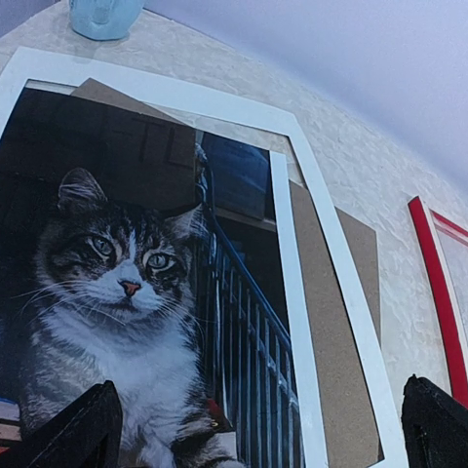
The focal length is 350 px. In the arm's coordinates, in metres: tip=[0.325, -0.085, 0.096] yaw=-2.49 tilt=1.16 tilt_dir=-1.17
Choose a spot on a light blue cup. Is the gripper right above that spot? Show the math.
Light blue cup: at (101, 19)
Spot straight below the gripper: (177, 423)
Error right in the picture ≈ -0.133 m
Error up in the picture ≈ 0.305 m
Picture right, in the arm's axes = (cos(yaw), sin(yaw)) = (cos(-2.49), sin(-2.49)) = (-0.795, -0.606)
Picture up, in the arm's axes = (-sin(yaw), cos(yaw)) = (0.606, -0.795)
Move = error right × picture right + error up × picture up = -0.133 × (-0.795, -0.606) + 0.305 × (0.606, -0.795) = (0.291, -0.162) m
New position = tip + move = (0.325, -0.085) + (0.291, -0.162) = (0.616, -0.247) m
Distance to move = √(0.291² + (-0.162)²) = 0.333 m
Lined up (within 0.02 m)? 0.333 ≥ 0.02, so no
